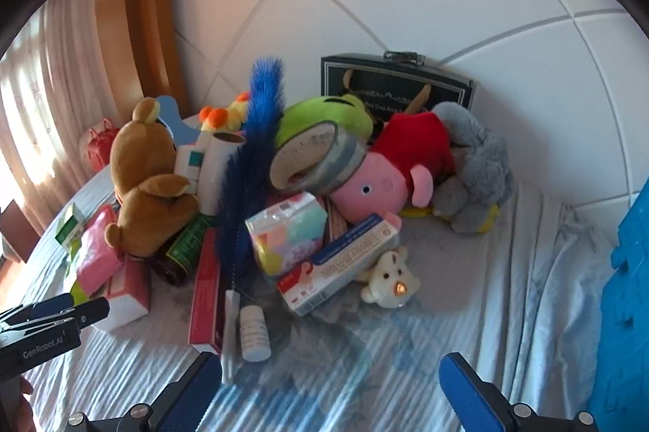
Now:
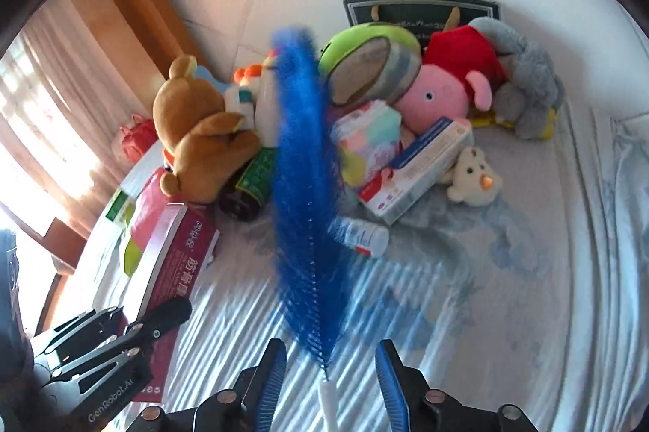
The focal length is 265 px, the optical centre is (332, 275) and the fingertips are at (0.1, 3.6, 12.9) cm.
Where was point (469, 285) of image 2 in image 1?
[365, 383]
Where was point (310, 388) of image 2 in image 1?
out of view
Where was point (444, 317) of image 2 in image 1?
[336, 410]
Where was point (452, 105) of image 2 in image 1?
[389, 199]
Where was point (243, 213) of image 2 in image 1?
[172, 279]
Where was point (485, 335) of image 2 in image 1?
[373, 429]
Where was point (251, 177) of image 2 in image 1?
[182, 246]
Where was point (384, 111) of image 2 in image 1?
[310, 208]
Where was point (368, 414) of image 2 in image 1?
out of view
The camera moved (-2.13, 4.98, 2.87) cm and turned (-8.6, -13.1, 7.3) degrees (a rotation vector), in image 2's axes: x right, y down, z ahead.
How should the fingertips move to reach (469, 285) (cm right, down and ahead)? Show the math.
Match in image 1: (365, 383)
Lens distortion: too large to triangulate
Depth by eye: about 20.0 cm
Right of the camera: about 11.5 cm
Down from the camera: about 0.8 cm
Offset = (right, down, depth) - fingertips = (11.5, 0.8, 20.0) - (0.1, 3.6, 12.9) = (11.4, -2.8, 7.1) cm
If I closed now, would that point be between the fingertips? no
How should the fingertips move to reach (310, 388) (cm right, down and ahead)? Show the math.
Match in image 1: out of view, so can't triangulate
Depth by eye: about 19.7 cm
Right of the camera: about -1.8 cm
Down from the camera: about 9.0 cm
Offset = (right, down, depth) - fingertips = (-1.8, 9.0, 19.7) - (0.1, 3.6, 12.9) = (-1.9, 5.4, 6.8) cm
If I closed now, would that point be between the fingertips? no
